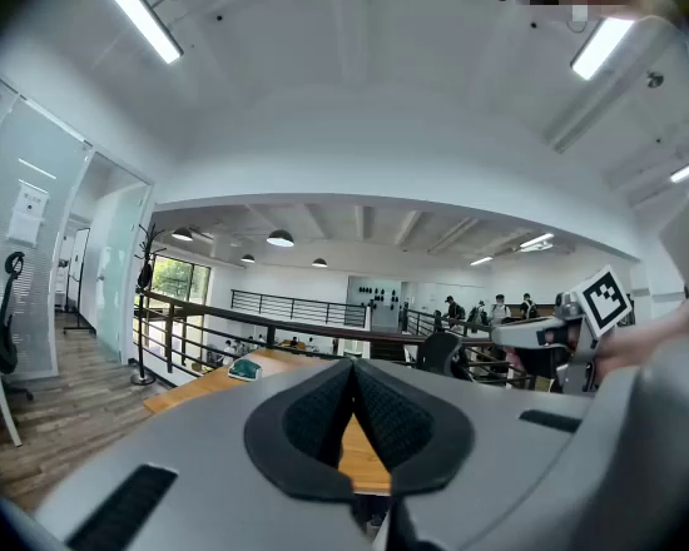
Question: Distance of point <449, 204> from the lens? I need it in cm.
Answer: I'd say 146.0 centimeters.

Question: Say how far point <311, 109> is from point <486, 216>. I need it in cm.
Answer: They're about 221.8 centimeters apart.

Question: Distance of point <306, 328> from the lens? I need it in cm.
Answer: That's 152.1 centimeters.

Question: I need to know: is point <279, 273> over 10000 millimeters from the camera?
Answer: No.

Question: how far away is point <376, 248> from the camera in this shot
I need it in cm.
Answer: Approximately 733.9 centimeters.

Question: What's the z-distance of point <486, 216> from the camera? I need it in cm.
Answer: It's about 150.5 centimeters away.

